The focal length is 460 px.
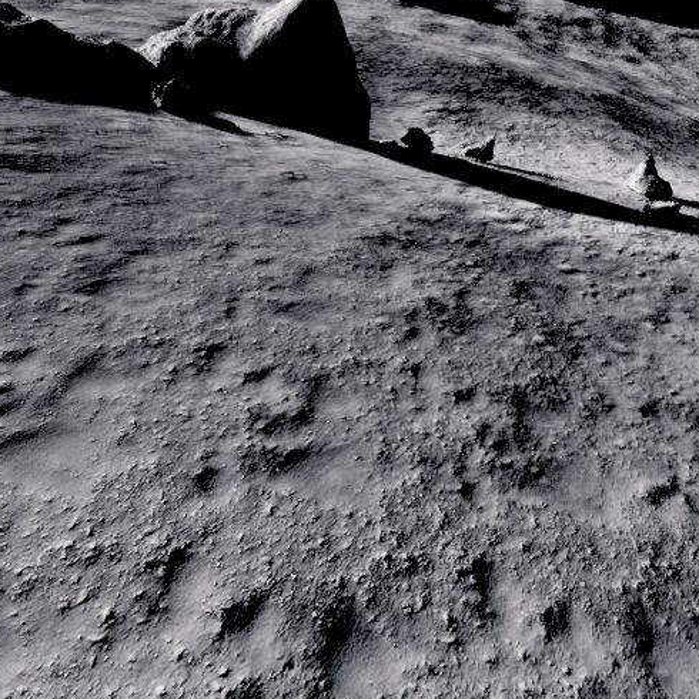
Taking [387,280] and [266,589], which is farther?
[387,280]

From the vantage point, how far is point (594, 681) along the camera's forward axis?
5.66 meters

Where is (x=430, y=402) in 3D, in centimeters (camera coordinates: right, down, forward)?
(150, 104, 887)

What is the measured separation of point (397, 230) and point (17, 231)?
33.7ft

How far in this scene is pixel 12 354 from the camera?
24.2 feet

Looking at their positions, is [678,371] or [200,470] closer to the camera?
[200,470]

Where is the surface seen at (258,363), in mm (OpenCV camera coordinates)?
(-1766, 269, 8621)

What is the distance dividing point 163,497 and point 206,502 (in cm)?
60

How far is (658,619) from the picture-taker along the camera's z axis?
21.3ft

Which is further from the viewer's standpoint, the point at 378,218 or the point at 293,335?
the point at 378,218

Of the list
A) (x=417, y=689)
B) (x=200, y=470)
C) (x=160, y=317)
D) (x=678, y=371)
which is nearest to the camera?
(x=417, y=689)

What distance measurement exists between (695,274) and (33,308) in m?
19.8

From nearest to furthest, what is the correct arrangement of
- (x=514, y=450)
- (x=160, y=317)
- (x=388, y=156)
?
1. (x=514, y=450)
2. (x=160, y=317)
3. (x=388, y=156)

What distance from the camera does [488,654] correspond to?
220 inches

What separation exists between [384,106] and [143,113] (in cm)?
4046

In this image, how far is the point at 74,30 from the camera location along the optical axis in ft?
144

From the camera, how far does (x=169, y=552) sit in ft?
18.2

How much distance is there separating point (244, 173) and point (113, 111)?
7148 mm

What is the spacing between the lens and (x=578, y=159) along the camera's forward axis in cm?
4652

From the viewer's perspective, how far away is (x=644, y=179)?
26.9 meters

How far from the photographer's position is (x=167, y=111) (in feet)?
65.7

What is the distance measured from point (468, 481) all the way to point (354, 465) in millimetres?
1911

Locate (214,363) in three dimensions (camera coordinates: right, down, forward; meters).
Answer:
(-2.55, 0.26, 8.35)
